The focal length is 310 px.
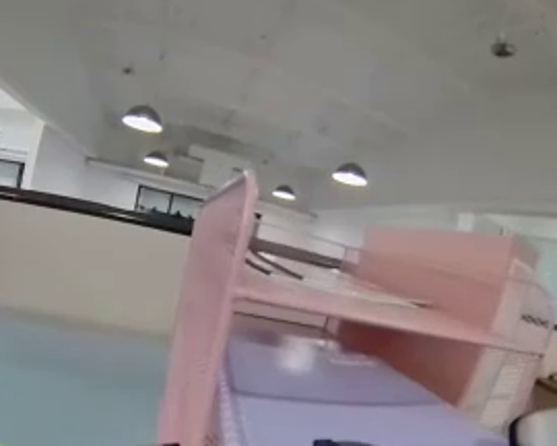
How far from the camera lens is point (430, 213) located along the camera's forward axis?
466.2 centimetres

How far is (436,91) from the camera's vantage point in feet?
12.910

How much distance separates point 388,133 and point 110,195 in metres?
5.479

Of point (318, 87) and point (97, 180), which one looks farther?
point (97, 180)

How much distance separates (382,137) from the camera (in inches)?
210.54

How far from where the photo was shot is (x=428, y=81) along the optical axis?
3.821 meters

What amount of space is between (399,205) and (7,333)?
5.162 meters

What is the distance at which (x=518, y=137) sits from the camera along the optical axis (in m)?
3.294

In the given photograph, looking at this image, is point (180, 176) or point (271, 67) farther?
point (180, 176)

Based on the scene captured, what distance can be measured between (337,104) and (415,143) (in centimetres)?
135.9

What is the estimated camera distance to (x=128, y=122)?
3.693 meters

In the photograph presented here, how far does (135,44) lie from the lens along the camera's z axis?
395.6cm

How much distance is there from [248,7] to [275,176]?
4.004 m

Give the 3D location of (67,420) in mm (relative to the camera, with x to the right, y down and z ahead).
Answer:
(-250, 223, 267)

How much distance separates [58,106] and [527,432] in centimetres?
540.9

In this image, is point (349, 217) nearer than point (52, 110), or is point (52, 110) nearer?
point (52, 110)

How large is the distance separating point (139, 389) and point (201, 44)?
4555 millimetres

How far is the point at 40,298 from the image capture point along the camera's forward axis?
548mm

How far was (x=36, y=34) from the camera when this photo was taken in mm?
2717

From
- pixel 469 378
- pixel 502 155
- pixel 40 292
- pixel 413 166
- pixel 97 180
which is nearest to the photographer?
pixel 469 378

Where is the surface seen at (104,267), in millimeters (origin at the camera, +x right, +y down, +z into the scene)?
(-374, 84, 601)

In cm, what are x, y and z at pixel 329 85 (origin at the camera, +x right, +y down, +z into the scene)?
(73.1, -198.7, 445.9)

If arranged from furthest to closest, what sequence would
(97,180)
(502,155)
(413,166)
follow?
(97,180) > (413,166) > (502,155)
